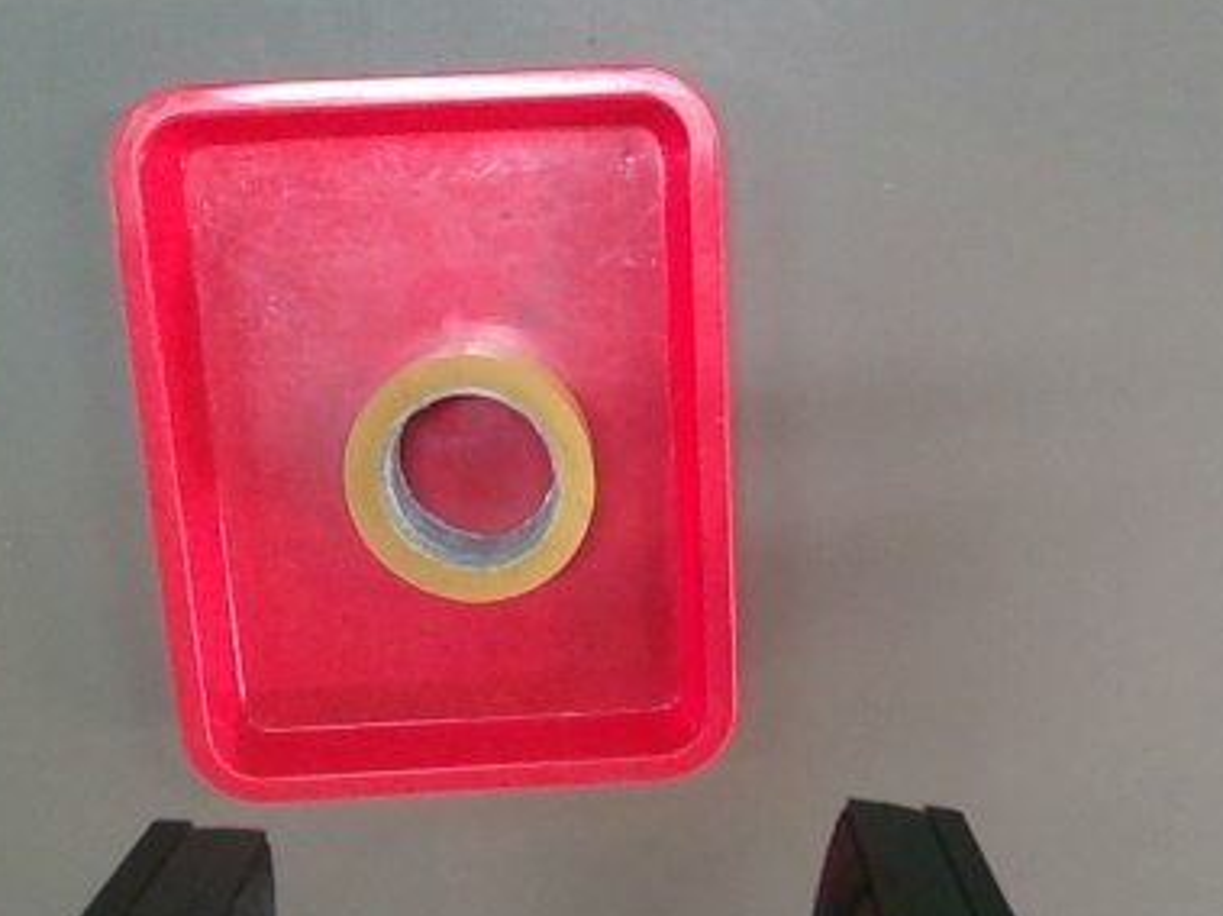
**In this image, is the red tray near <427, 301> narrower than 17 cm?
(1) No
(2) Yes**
1

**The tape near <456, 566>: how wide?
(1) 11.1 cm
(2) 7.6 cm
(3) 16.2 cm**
1

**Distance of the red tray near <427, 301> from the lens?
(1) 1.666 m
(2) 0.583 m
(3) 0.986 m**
2

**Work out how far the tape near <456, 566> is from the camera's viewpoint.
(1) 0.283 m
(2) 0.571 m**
2

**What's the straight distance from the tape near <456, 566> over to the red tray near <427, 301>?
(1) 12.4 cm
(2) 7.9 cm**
1

